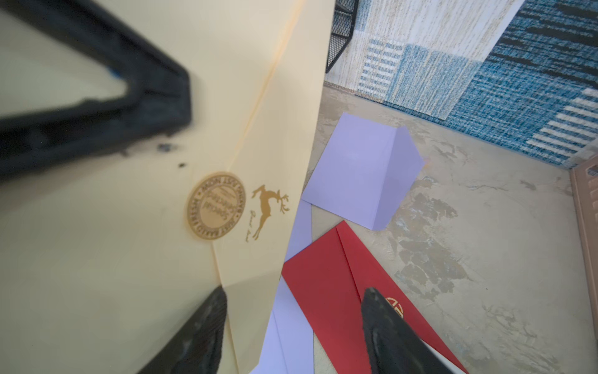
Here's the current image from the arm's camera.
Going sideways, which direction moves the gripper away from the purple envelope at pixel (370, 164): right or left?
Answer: left
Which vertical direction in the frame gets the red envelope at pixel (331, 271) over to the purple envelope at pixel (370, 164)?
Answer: up
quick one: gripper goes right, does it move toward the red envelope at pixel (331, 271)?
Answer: Yes
